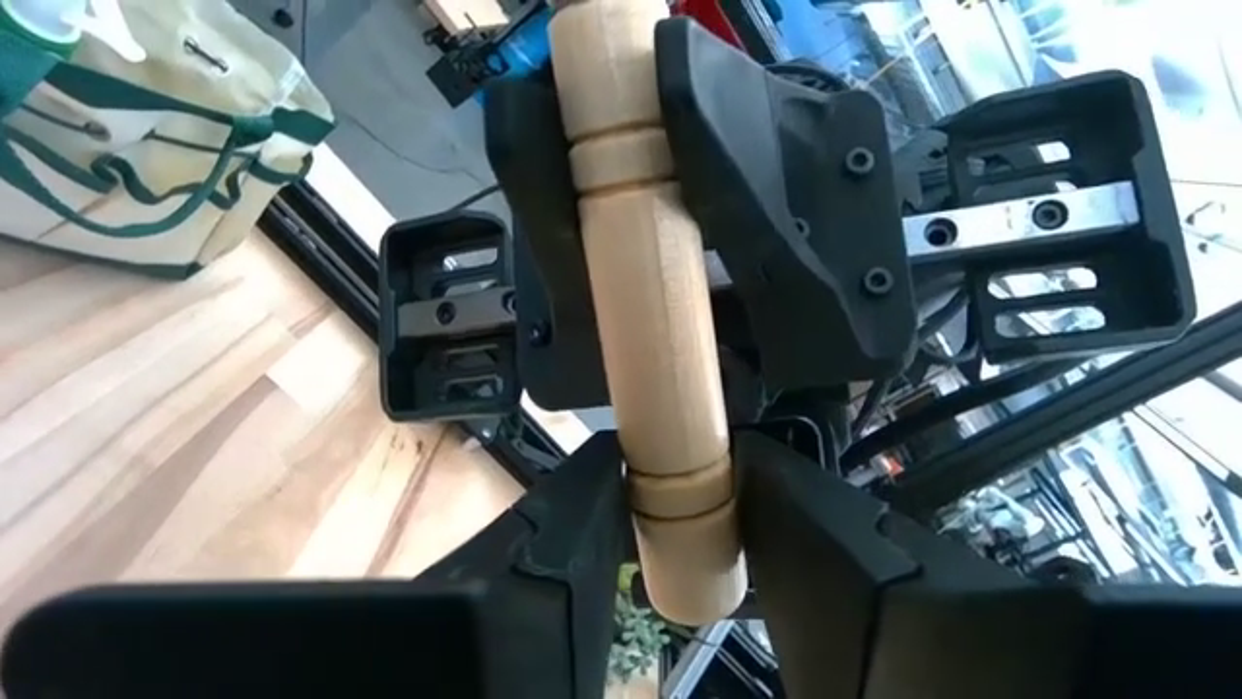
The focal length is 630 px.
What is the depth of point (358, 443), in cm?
47.6
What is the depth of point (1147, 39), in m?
3.420
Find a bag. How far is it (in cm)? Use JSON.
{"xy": [152, 146], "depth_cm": 31.3}
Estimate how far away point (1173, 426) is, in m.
3.797
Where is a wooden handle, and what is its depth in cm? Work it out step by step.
Position in the image: (641, 232)
Endpoints: (597, 319), (709, 302)
Size in pixels = √((709 − 597)² + (319 − 302)²) = 113 px
Physical size ≈ 1.7 cm
Depth = focal length × physical size / size in pixels = 630 × 1.7 / 113 = 9.5 cm
